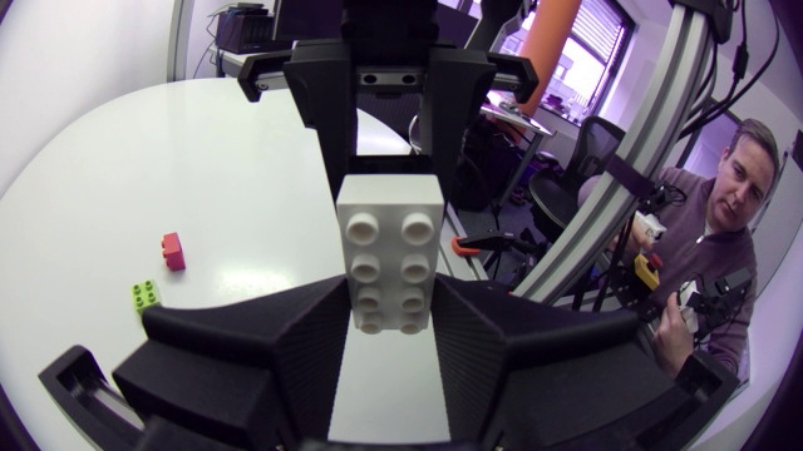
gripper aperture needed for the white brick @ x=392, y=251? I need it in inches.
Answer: It's about 1.2 in across.
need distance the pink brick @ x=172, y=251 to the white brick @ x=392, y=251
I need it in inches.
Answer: Roughly 11.3 in.
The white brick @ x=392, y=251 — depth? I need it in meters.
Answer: About 0.088 m.
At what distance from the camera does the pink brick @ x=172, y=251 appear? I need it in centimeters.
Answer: Around 24.5 cm.
